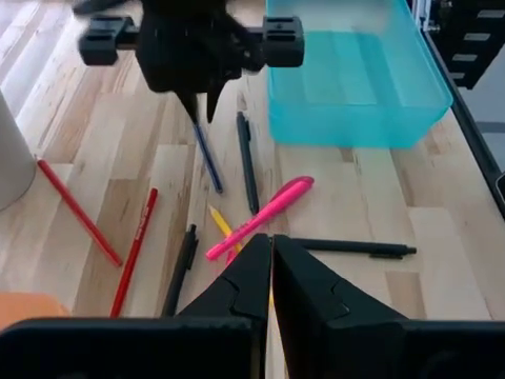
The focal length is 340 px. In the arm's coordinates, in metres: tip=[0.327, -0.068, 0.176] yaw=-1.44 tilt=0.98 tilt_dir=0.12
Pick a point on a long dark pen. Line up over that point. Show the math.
Long dark pen: at (247, 162)
Spot straight below the gripper: (256, 362)
Error right in the image ≈ -0.007 m
Error up in the image ≈ 0.195 m
Image right, in the arm's axes = (cos(yaw), sin(yaw)) = (cos(-1.44), sin(-1.44)) = (0.130, -0.991)
Image up, in the arm's axes = (-sin(yaw), cos(yaw)) = (0.991, 0.130)
Move = error right × image right + error up × image up = -0.007 × (0.130, -0.991) + 0.195 × (0.991, 0.130) = (0.192, 0.032) m
Target = tip + move = (0.327, -0.068) + (0.192, 0.032) = (0.519, -0.036) m
Length of the move = √(0.192² + 0.032²) = 0.195 m
Already lined up (within 0.02 m)? 0.195 ≥ 0.02, so no
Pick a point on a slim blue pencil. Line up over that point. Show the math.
Slim blue pencil: at (208, 161)
Spot straight below the gripper: (256, 362)
Error right in the image ≈ -0.049 m
Error up in the image ≈ 0.197 m
Image right, in the arm's axes = (cos(yaw), sin(yaw)) = (cos(-1.44), sin(-1.44)) = (0.130, -0.991)
Image up, in the arm's axes = (-sin(yaw), cos(yaw)) = (0.991, 0.130)
Move = error right × image right + error up × image up = -0.049 × (0.130, -0.991) + 0.197 × (0.991, 0.130) = (0.189, 0.074) m
Target = tip + move = (0.327, -0.068) + (0.189, 0.074) = (0.516, 0.006) m
Length of the move = √(0.189² + 0.074²) = 0.203 m
Already lined up (within 0.02 m)? 0.203 ≥ 0.02, so no
